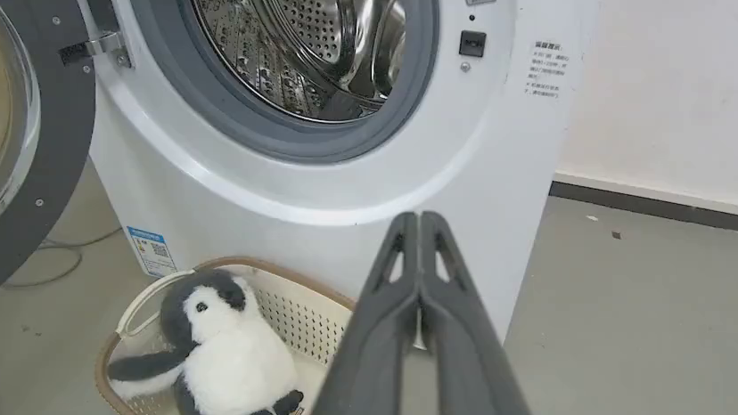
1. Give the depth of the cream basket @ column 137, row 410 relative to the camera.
about 503 millimeters
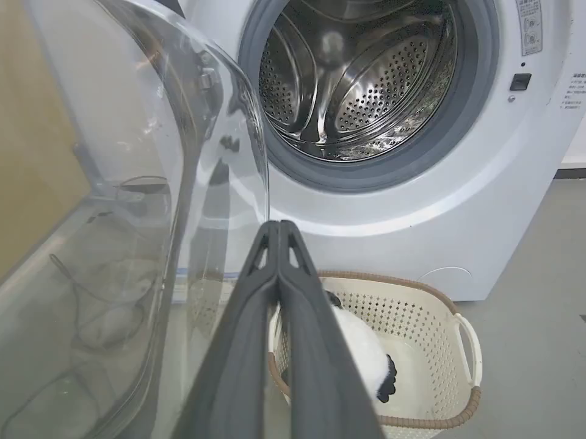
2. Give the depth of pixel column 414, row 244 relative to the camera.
about 541 millimeters
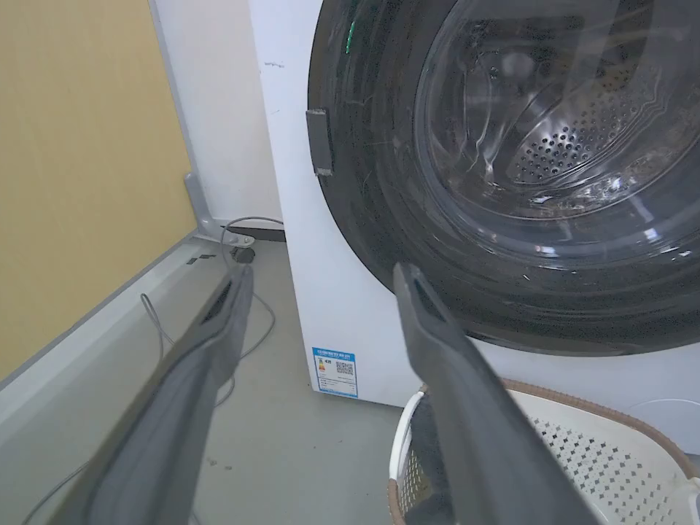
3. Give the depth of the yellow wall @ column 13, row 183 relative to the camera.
about 590 millimeters
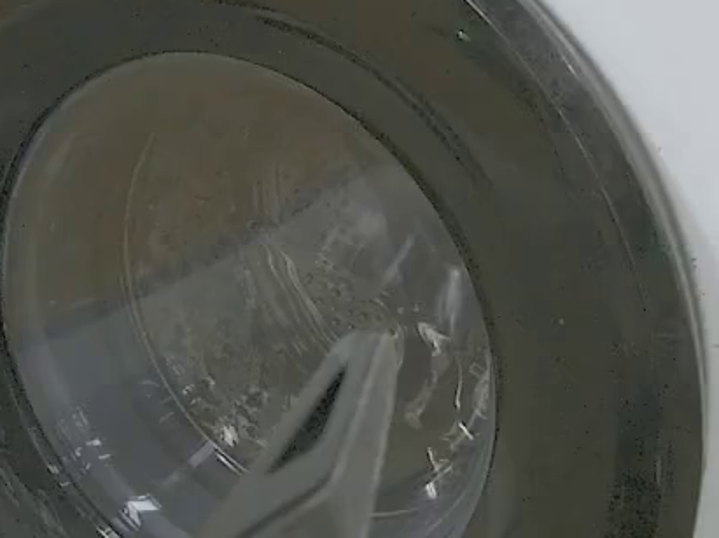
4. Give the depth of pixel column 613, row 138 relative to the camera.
about 311 millimeters
